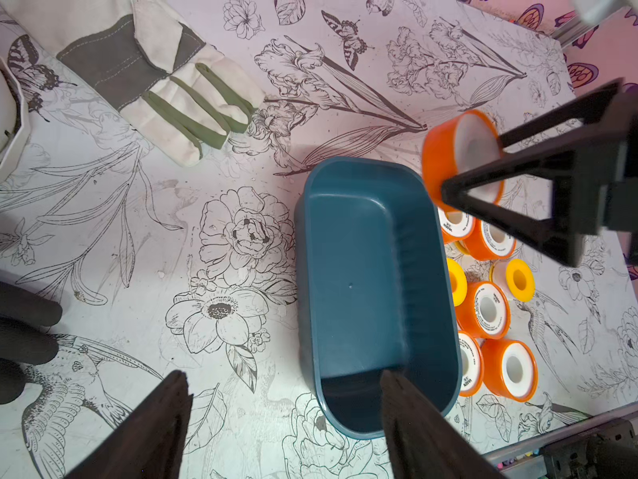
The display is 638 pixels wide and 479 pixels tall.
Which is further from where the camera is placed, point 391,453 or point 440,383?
point 440,383

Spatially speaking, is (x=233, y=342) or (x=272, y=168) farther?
(x=272, y=168)

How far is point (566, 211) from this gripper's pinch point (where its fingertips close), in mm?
159

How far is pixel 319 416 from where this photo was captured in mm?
290

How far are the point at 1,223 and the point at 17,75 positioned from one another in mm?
141

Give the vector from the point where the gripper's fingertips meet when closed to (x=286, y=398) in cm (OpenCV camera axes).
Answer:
(-2.4, 10.5, 18.3)

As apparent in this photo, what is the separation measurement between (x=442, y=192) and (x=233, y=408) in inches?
10.13

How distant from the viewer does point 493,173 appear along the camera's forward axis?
0.175 metres

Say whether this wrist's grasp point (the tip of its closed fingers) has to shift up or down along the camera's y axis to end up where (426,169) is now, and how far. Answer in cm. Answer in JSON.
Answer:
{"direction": "up", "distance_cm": 9.7}

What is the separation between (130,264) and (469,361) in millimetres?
408

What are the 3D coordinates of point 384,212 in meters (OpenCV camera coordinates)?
(0.085, -0.035, 0.374)

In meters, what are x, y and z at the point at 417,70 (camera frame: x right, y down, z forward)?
(0.161, -0.264, 0.465)

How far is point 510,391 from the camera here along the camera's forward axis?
38.1 centimetres

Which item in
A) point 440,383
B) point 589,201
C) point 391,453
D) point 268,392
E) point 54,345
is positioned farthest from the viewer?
point 440,383

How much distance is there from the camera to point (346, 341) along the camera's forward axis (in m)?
0.318

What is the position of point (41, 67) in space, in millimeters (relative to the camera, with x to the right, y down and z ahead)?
(-280, -163, 236)

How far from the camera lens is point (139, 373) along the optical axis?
0.228 metres

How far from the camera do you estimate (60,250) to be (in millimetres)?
218

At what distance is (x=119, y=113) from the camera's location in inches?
10.12

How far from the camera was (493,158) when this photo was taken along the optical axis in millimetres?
211

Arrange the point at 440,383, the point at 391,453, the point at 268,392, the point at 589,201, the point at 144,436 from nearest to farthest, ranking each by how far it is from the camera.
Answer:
the point at 144,436
the point at 391,453
the point at 589,201
the point at 268,392
the point at 440,383

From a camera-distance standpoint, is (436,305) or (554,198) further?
(436,305)

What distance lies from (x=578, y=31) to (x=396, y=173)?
2.364 ft

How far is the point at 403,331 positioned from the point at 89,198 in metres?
0.372

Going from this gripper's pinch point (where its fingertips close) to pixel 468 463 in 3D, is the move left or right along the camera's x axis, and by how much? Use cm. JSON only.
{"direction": "right", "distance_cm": 4.3}

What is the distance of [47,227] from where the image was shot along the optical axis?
21.7 cm

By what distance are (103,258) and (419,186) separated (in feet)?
1.117
